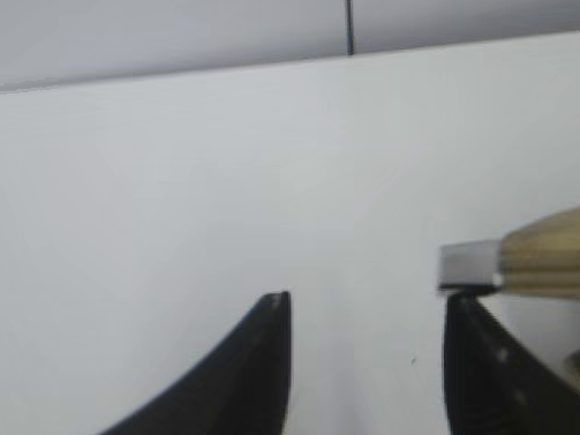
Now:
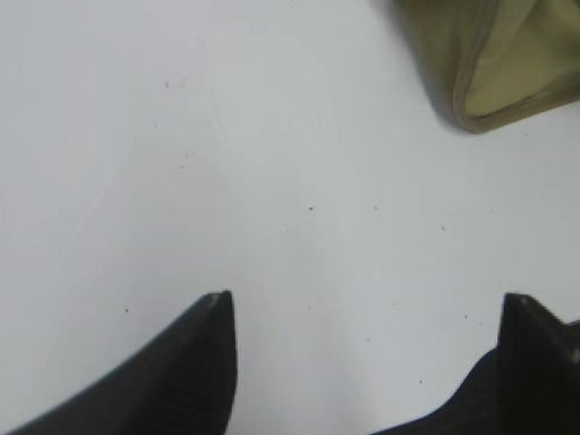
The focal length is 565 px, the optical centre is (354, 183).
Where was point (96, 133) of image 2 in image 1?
out of view
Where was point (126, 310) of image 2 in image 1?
out of view
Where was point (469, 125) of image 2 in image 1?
out of view
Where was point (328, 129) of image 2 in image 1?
out of view
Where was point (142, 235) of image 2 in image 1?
out of view
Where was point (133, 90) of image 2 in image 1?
out of view
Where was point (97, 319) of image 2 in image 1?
out of view
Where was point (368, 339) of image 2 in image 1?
out of view
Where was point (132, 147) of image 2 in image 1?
out of view
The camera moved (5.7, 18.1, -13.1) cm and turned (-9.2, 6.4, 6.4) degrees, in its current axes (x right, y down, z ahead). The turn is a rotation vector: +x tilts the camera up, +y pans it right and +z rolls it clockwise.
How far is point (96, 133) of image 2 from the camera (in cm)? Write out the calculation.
Same point in image 1: out of view, so can't triangulate
Depth by eye ~ 38.1 cm
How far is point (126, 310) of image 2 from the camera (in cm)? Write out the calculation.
Same point in image 1: out of view, so can't triangulate
Depth by eye ~ 32.7 cm
